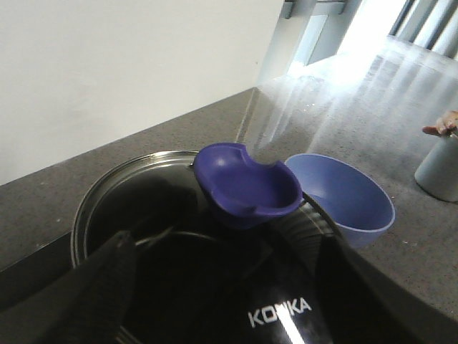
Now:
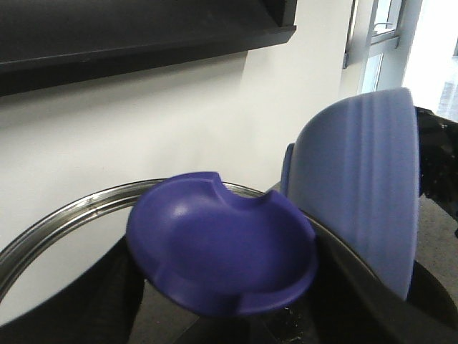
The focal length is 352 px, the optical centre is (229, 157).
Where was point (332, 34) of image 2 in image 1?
out of view
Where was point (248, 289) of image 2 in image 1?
on the gripper
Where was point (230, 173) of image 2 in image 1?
[126, 83]
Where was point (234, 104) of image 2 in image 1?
out of view
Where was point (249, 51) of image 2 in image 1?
out of view
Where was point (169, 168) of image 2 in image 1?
[28, 45]
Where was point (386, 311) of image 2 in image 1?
on the gripper
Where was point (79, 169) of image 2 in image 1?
out of view
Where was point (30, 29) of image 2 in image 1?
out of view
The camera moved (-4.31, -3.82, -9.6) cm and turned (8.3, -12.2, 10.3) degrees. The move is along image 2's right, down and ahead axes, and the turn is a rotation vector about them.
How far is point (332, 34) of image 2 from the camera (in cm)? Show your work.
Match in image 1: out of view, so can't triangulate
Depth ≈ 73.3 cm
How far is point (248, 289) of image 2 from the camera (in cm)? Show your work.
Match in image 1: it moves with the camera, so can't triangulate
Depth ≈ 10.2 cm
